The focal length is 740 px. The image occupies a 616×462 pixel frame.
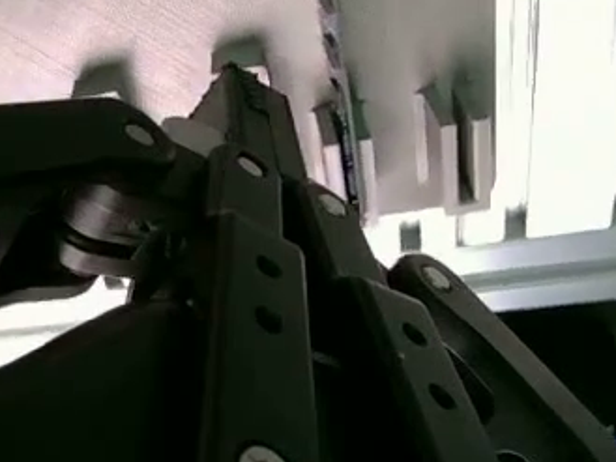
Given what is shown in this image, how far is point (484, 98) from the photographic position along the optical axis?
0.256 metres

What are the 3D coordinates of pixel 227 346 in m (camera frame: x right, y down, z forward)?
(-0.009, 0.012, 0.080)

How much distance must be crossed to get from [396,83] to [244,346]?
0.596ft

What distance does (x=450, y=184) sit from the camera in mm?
247

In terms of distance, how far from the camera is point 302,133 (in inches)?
10.09

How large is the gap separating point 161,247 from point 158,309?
0.025 meters

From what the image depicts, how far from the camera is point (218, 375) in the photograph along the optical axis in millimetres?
76

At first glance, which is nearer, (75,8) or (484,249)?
(75,8)

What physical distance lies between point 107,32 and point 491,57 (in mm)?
124

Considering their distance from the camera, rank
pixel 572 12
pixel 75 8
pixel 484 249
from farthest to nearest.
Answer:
1. pixel 484 249
2. pixel 572 12
3. pixel 75 8

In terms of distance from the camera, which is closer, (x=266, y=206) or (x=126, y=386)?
(x=126, y=386)

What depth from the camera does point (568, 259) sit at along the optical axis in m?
0.310

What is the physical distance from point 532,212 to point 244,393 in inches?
9.34

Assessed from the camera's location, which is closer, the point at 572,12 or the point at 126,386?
the point at 126,386

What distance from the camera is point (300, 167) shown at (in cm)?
14.2

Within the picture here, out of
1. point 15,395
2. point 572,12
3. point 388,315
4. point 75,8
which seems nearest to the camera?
point 15,395

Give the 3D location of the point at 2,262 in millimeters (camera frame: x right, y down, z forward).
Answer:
(-44, 5, 103)

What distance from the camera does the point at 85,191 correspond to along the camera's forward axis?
10.5 cm

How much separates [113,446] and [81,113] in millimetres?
57

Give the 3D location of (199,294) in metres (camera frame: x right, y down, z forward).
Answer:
(-0.014, 0.008, 0.093)

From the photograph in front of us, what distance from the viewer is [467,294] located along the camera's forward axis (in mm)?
132

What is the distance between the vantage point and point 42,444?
0.217 feet

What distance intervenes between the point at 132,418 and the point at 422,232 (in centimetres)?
23.0
